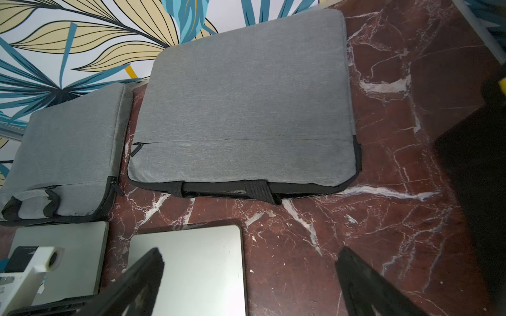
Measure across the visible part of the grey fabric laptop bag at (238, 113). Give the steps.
True size: about 39.2 cm
Endpoints: (136, 126), (350, 100)
Size in pixels = sqrt((350 - 136)^2 + (126 - 100)^2) = 216 px
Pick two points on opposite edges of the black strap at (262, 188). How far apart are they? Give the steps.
True size: about 2.8 cm
Endpoints: (259, 200), (265, 180)
Size in pixels = sqrt((265 - 259)^2 + (200 - 180)^2) = 21 px
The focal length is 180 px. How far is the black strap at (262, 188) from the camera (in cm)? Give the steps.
Distance from the camera = focal length * true size / size in pixels = 180 * 2.8 / 21 = 24.0 cm
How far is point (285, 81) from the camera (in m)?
0.291
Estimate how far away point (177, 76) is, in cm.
36.8
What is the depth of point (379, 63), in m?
0.282
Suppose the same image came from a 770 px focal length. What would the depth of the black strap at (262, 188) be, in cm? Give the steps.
Distance from the camera = focal length * true size / size in pixels = 770 * 2.8 / 21 = 102.7 cm
